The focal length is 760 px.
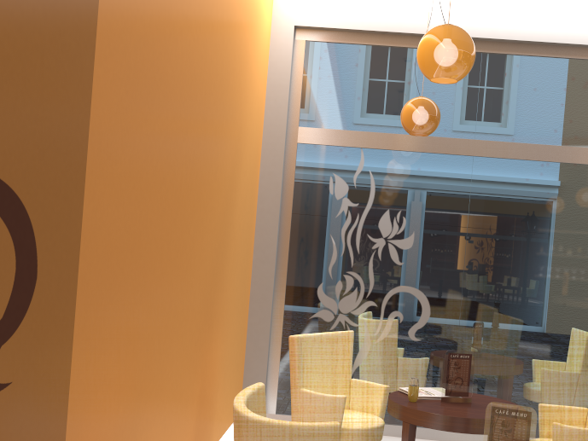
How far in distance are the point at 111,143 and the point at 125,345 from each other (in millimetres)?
881

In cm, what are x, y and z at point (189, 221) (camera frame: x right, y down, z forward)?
(-57, 1, 418)

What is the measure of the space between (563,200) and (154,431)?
13.9 feet

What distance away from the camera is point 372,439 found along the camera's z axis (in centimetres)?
484

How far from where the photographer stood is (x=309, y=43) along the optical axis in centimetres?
673

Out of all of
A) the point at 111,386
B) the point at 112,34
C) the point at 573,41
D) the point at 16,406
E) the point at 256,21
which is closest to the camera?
the point at 16,406

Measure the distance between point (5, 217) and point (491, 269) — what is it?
5.09 metres

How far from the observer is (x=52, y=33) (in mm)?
2299

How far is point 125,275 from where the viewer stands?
10.2 feet

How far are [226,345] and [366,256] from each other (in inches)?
64.0

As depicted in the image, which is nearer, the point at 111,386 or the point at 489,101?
the point at 111,386

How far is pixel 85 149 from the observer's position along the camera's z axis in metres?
2.62

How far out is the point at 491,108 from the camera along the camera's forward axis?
6.55 m

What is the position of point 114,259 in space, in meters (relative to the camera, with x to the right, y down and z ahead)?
(-0.70, 0.15, 2.99)

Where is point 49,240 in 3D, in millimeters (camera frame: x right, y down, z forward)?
(-753, 64, 2364)

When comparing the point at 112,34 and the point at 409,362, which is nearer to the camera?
the point at 112,34

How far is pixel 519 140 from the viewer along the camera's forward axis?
21.4 feet

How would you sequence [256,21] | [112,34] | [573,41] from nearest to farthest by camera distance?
[112,34] → [256,21] → [573,41]

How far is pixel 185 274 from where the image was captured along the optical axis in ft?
13.7

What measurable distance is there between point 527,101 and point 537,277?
60.0 inches

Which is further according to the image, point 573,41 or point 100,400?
point 573,41

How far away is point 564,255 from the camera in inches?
254

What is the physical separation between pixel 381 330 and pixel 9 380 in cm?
471
